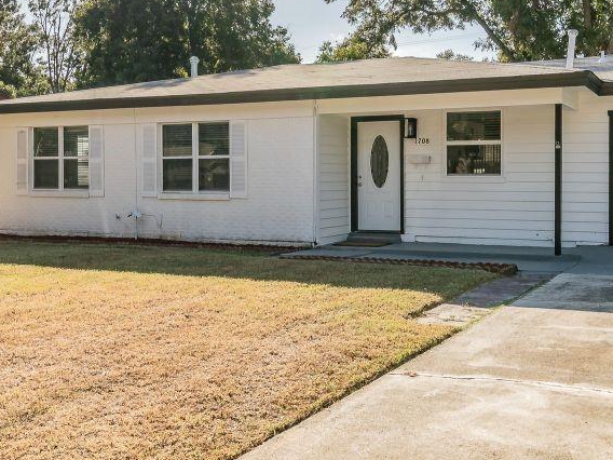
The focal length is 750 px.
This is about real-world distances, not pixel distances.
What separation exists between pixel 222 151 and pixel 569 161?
5678mm

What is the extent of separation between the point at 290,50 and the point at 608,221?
35.0m

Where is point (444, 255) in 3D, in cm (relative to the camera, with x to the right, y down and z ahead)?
(195, 36, 1046)

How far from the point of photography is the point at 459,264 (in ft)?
31.3

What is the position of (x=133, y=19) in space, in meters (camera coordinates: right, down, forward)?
(-6.88, -8.42, 30.47)

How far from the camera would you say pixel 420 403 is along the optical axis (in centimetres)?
424

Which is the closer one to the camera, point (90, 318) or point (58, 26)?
point (90, 318)

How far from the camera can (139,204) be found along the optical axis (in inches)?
534

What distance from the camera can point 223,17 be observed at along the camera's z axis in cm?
3110

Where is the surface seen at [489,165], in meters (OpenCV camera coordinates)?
(2.90, -1.02, 11.61)

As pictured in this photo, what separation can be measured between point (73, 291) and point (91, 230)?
20.2 ft

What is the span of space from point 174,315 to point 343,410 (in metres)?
2.94

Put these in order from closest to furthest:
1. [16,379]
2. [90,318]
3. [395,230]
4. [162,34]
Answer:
[16,379] < [90,318] < [395,230] < [162,34]

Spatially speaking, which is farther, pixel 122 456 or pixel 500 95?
pixel 500 95

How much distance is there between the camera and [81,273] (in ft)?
31.3

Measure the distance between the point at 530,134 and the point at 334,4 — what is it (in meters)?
15.7

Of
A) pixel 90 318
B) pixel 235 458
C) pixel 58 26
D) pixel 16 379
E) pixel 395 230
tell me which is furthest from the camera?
pixel 58 26

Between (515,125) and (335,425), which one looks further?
(515,125)

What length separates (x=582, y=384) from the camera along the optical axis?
4.39m

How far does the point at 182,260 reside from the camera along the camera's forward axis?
1047 cm

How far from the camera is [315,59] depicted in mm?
48162

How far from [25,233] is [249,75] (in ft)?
17.2

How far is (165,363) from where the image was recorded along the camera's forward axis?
5.18 metres
